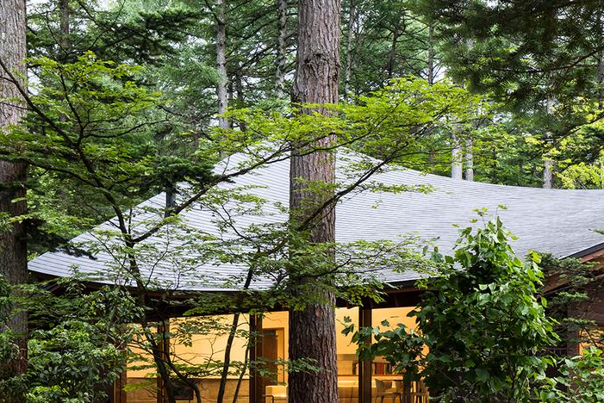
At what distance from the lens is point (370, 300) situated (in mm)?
11260

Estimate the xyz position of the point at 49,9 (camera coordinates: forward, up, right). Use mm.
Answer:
(20033, 4522, -5876)

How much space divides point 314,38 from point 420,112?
1853mm

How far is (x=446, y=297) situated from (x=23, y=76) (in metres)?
3.77

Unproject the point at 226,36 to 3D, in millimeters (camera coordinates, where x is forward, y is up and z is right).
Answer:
(18672, 3691, -1670)

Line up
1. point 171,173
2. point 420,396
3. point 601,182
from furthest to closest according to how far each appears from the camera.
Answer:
point 601,182, point 420,396, point 171,173

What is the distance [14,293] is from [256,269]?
1.65 metres

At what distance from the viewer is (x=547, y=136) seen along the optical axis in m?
11.0

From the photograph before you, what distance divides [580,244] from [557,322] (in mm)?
4356

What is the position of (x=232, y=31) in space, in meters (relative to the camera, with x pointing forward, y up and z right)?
(20.15, 4.11, -1.66)

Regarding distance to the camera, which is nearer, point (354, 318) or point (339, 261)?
point (339, 261)

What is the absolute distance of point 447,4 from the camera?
5.92m

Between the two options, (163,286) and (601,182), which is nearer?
(163,286)

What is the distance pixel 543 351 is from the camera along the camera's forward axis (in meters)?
6.87

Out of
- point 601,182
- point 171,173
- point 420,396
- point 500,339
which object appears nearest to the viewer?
point 500,339

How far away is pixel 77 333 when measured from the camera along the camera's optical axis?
15.2 ft

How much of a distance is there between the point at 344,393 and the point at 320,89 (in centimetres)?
826

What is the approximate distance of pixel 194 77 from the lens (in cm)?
2293

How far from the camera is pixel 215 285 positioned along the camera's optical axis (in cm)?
805

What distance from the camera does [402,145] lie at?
244 inches

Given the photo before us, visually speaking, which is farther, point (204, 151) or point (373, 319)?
point (373, 319)

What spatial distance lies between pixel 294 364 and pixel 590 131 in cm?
504

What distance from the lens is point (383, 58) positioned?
21.9 metres
